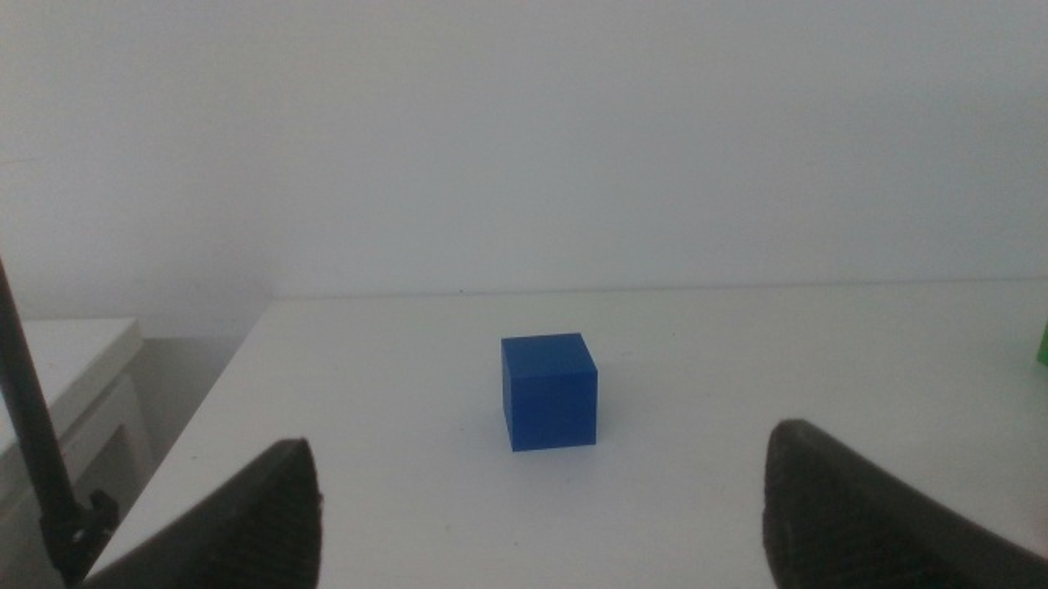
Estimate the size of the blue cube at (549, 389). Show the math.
True span ~ 7.1 cm
Endpoints: (546, 336), (554, 447)
Span in pixels = sqrt((554 - 546)**2 + (447 - 336)**2) = 111 px
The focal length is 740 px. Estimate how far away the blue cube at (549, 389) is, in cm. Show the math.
Distance from the camera = focal length * true span / span in pixels = 740 * 7.1 / 111 = 47.3 cm
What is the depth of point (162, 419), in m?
0.716
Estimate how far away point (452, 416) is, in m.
0.492
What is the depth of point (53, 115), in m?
0.594
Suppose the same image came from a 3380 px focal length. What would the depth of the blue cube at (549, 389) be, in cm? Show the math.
Distance from the camera = focal length * true span / span in pixels = 3380 * 7.1 / 111 = 216.2 cm
